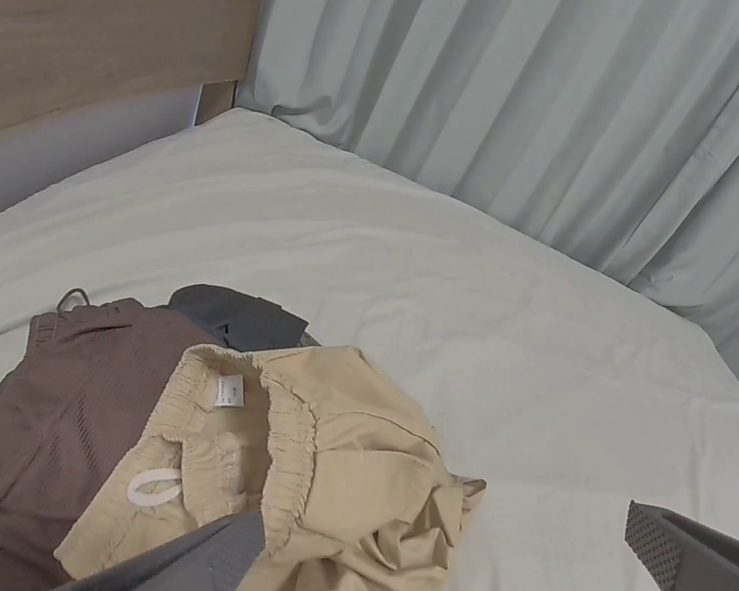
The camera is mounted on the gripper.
the point at (383, 103) compared to the point at (134, 104), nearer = point at (134, 104)
the point at (155, 136) compared to the point at (387, 187), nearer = point at (155, 136)
the point at (334, 381) compared to the point at (701, 321), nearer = point at (334, 381)
the point at (594, 14) depth estimate (m) = 0.843
line length the point at (701, 321) to the point at (594, 14) (m) = 1.268
